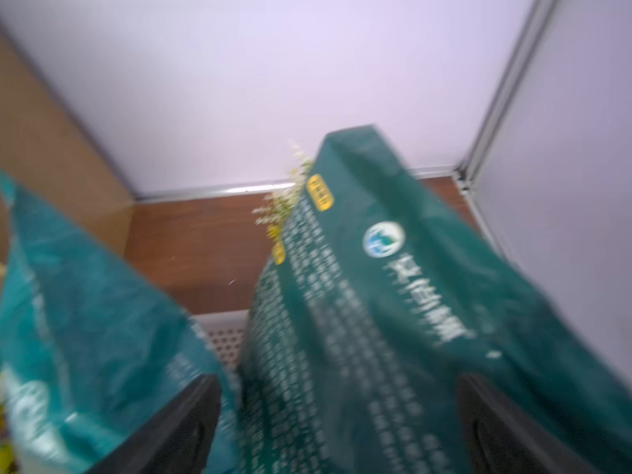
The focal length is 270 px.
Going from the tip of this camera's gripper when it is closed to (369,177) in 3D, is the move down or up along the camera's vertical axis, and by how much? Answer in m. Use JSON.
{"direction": "up", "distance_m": 0.080}

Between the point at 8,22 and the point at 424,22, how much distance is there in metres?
0.570

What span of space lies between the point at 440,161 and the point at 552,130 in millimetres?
208

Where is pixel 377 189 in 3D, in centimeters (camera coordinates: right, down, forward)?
(3.1, -2.2, 13.1)

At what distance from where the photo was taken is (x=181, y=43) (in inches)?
15.63

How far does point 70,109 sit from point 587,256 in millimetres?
818

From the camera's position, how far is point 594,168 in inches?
13.18

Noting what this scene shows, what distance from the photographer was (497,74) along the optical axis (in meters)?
0.440

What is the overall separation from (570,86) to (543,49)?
0.073 meters

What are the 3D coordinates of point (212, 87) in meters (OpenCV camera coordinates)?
(-0.170, -0.229, 0.444)

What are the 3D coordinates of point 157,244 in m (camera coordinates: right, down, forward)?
(-0.289, 0.014, 0.493)

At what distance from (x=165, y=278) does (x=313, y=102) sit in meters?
0.375

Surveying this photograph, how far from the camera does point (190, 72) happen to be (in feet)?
1.400

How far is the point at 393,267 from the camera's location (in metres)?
0.113

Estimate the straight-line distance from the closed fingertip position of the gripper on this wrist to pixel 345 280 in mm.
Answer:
46

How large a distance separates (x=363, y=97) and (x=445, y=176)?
0.276 metres

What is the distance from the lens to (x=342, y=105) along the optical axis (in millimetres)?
464

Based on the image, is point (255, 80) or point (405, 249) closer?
point (405, 249)

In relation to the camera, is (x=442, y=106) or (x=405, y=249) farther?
(x=442, y=106)

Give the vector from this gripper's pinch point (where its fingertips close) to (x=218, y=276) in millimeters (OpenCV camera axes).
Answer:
(-165, 11, 353)

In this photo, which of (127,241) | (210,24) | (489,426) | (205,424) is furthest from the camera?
(127,241)

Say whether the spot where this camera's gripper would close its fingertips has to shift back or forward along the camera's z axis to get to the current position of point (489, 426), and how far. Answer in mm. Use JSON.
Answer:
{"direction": "back", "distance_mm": 27}

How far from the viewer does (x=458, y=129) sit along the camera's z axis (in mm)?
515

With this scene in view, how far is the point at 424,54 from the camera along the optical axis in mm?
414

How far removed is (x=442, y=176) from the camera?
0.601 meters

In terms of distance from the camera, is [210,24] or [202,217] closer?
[210,24]

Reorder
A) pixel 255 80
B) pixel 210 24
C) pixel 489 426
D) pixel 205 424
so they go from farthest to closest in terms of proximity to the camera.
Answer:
pixel 255 80
pixel 210 24
pixel 205 424
pixel 489 426
